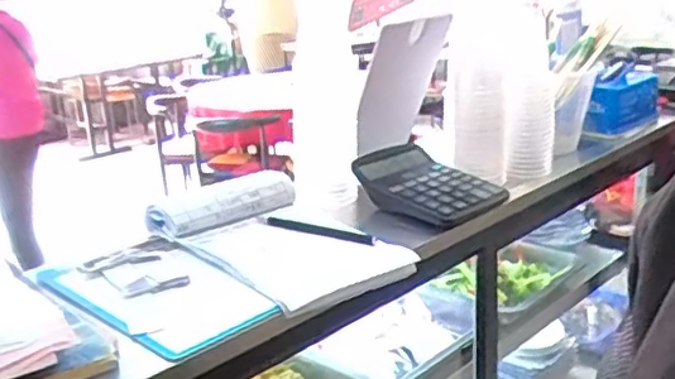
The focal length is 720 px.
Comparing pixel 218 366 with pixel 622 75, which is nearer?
pixel 218 366

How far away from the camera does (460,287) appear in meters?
1.136

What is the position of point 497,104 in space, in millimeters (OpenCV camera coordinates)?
(181, -96, 813)

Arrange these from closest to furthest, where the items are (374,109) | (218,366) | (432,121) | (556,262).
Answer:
1. (218,366)
2. (374,109)
3. (432,121)
4. (556,262)

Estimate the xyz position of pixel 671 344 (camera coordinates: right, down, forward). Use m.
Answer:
(0.113, 0.052, 0.243)

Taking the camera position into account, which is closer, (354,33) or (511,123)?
(354,33)

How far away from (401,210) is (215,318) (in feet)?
0.736

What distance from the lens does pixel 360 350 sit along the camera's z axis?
0.971m

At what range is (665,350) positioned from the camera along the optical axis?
0.244 meters

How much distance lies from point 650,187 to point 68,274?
931 millimetres

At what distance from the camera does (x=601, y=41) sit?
39.19 inches

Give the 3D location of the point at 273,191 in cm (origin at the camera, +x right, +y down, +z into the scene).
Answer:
(-6.7, 0.2, 75.6)

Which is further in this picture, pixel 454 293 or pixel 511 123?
pixel 454 293

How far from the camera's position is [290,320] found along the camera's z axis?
22.34 inches

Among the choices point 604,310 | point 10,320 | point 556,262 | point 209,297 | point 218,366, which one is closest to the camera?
point 10,320

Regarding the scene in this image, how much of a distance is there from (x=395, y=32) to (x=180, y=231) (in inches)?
12.28

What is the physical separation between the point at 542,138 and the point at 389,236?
0.950 feet

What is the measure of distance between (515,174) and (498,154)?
42 mm

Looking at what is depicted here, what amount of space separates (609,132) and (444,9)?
34.8cm

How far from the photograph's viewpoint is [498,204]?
0.778 metres

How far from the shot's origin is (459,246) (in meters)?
0.751

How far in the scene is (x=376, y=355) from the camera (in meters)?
0.979

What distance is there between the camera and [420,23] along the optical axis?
820 millimetres
